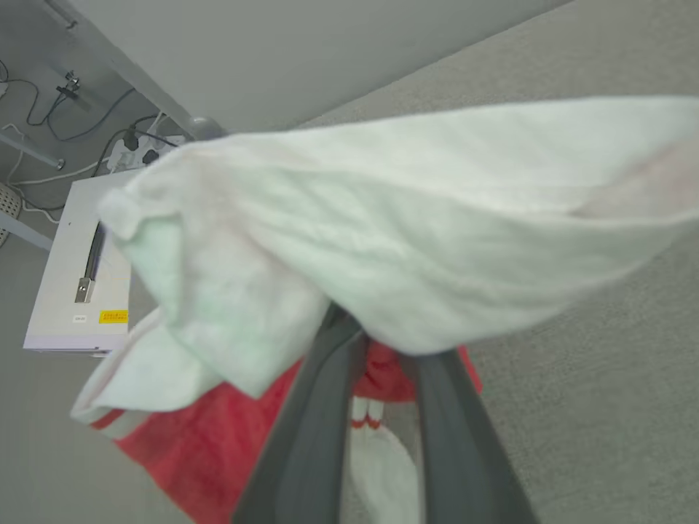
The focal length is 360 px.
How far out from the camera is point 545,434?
193mm

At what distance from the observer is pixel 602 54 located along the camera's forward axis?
0.251 meters

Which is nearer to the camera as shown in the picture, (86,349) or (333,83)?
(333,83)

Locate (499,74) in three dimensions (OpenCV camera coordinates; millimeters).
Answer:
(122, -154, 277)

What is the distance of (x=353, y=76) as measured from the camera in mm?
531

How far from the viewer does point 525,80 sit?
0.872 ft

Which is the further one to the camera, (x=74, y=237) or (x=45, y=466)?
(x=45, y=466)

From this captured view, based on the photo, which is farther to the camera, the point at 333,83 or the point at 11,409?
the point at 11,409

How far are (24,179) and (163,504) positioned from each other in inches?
49.25

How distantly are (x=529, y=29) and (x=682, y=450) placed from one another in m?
0.322

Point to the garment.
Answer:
[412, 219]

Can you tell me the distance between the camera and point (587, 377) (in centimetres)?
19.3

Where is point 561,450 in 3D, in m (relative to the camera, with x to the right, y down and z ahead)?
(0.116, 0.104, 0.189)

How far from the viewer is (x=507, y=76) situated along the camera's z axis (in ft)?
0.897

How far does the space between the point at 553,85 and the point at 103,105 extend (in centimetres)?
129.0

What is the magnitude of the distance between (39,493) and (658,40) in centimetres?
121.5

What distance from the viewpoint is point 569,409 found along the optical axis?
19.2 centimetres

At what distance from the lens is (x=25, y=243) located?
38.82 inches
